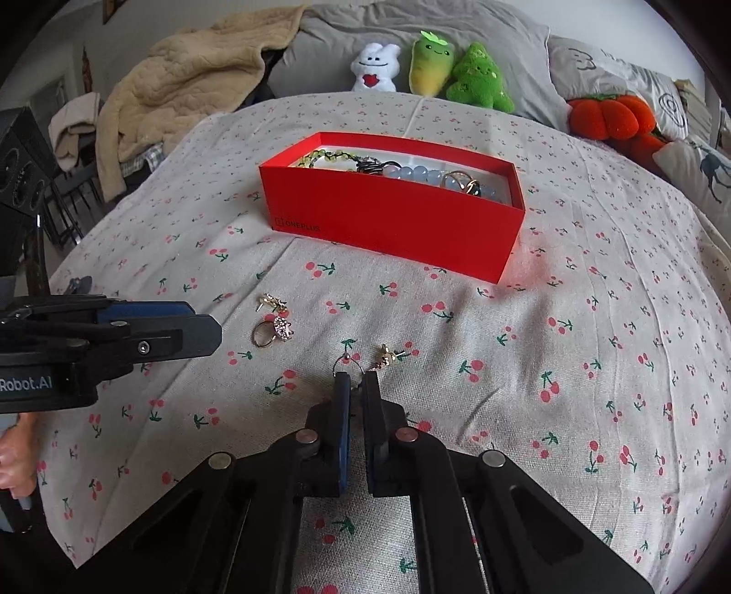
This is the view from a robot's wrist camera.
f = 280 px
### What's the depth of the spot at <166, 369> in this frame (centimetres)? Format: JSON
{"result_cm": 12.8}

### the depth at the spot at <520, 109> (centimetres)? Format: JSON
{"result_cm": 51.8}

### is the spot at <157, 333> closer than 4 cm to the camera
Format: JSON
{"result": false}

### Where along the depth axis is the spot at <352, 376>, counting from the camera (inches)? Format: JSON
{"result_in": 5.1}

